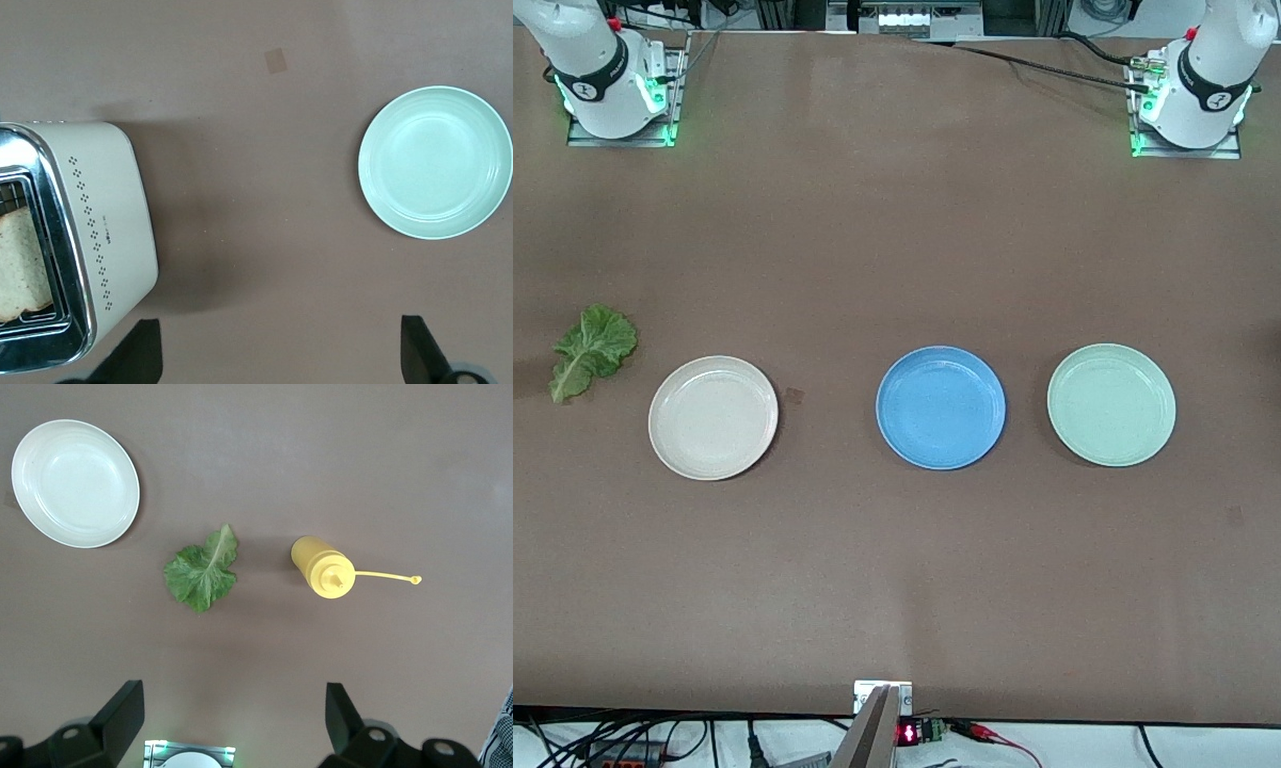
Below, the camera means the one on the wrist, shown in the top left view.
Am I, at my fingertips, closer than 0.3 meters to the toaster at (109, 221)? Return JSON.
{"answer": false}
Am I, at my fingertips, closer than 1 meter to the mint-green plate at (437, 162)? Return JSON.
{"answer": true}
